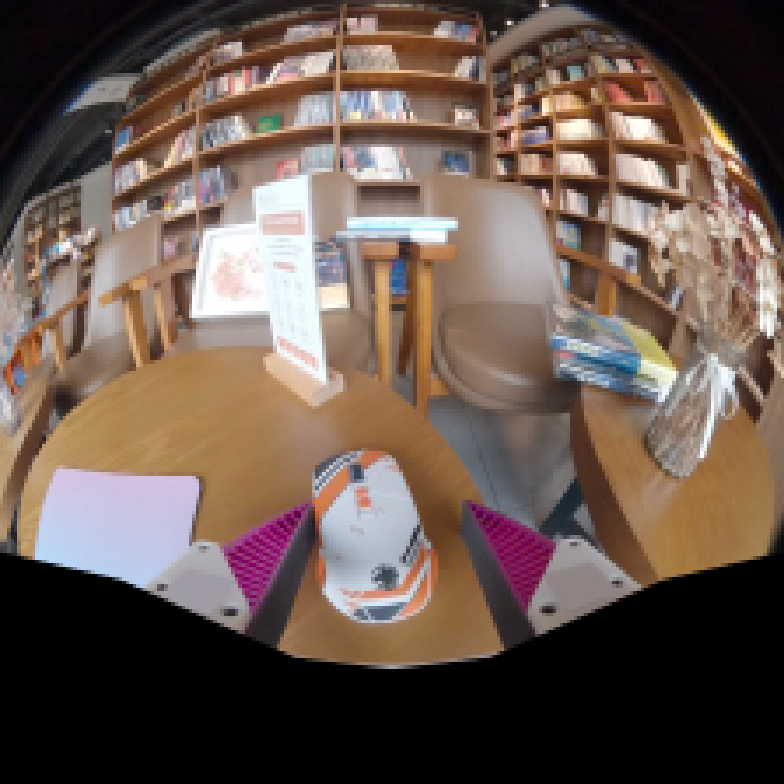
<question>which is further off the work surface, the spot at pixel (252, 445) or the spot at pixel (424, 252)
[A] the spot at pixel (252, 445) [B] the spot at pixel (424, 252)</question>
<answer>B</answer>
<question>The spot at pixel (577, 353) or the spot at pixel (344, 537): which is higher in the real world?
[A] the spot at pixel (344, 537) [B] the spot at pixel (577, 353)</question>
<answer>A</answer>
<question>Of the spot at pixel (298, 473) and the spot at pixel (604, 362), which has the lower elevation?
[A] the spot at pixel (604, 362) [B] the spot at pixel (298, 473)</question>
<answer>B</answer>
